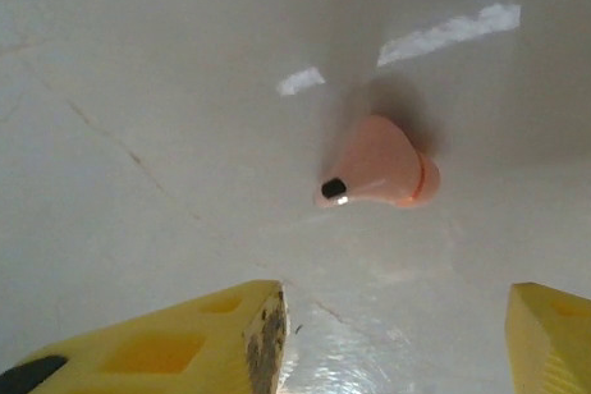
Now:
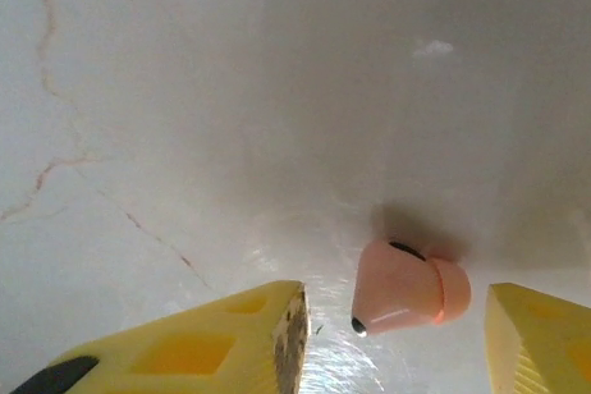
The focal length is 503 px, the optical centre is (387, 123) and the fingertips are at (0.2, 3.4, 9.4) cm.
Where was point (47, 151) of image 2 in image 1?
out of view
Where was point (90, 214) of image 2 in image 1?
[39, 111]
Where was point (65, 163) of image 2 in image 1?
[8, 51]
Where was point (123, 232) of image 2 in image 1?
[71, 128]
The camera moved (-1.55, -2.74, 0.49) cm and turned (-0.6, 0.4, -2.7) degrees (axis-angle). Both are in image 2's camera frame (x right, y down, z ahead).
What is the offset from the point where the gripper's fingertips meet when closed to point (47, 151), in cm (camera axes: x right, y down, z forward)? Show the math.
In image 1: out of view, so can't triangulate
Depth by eye ~ 9.5 cm
Right of the camera = (x - centre x) * depth / focal length = (47 - 387) * 9.5 / 503 = -6.4 cm
Down from the camera = (y - centre y) * depth / focal length = (151 - 123) * 9.5 / 503 = 0.5 cm
From the fingertips = (right, down, depth) - fingertips = (-6.4, 0.5, 9.5) - (0.2, 3.4, 9.4) = (-6.6, -2.9, 0.1) cm
Is that point where the fingertips would close? no
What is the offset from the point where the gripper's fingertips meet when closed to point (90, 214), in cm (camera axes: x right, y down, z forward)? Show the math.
In image 1: (39, 111)
Lens distortion: small
Without the rotation = (39, 111) rotated by (0.6, -0.4, 2.7) degrees = (35, 89)
Disparity in y = 89 - 214 = -125 px
Pixels from centre = 89 - 123 = -34 px
Depth = (focal length * move down - pixels from centre * move ahead) / disparity = (503 * (-2.74) - (-34) * 0.49) / (-125) = (-1378.22 - (-16.66)) / (-125) = -1361.56 / (-125) = 10.9 cm
Right of the camera = (x - centre x) * depth / focal length = (90 - 387) * 10.9 / 503 = -6.4 cm
Down from the camera = (y - centre y) * depth / focal length = (214 - 123) * 10.9 / 503 = 2.0 cm
From the fingertips = (right, down, depth) - fingertips = (-6.4, 2.0, 10.9) - (0.2, 3.4, 9.4) = (-6.6, -1.4, 1.5) cm
Is that point where the fingertips would close? no
